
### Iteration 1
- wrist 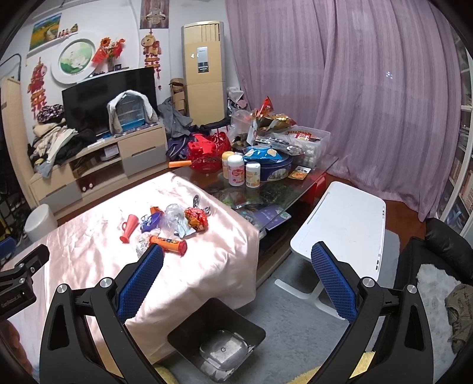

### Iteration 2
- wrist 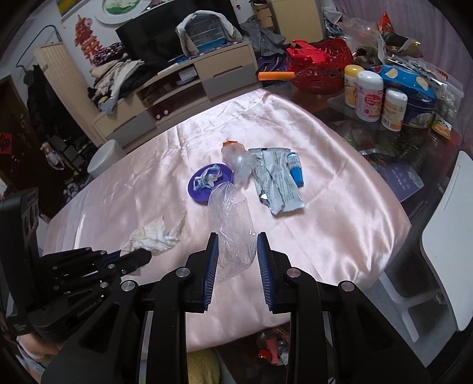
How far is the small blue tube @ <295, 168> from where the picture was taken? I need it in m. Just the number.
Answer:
0.253
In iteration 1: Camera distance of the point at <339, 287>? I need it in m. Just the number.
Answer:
0.071
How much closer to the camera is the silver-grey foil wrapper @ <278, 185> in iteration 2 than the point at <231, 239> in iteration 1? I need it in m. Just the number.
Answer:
0.198
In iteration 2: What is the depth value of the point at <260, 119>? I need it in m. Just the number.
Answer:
0.379
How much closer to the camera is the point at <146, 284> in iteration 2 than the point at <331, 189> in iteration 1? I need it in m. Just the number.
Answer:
0.778
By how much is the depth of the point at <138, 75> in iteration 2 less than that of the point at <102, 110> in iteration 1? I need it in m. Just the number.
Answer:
0.267
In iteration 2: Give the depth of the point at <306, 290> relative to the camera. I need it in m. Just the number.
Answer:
0.063
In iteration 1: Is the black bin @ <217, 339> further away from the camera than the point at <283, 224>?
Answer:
no
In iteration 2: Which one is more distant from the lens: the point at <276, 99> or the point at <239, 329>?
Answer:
point at <276, 99>
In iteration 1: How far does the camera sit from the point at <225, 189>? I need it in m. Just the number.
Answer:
0.664
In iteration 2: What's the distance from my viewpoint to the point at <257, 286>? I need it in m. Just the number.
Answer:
0.187
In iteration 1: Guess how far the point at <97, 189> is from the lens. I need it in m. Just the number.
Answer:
1.358
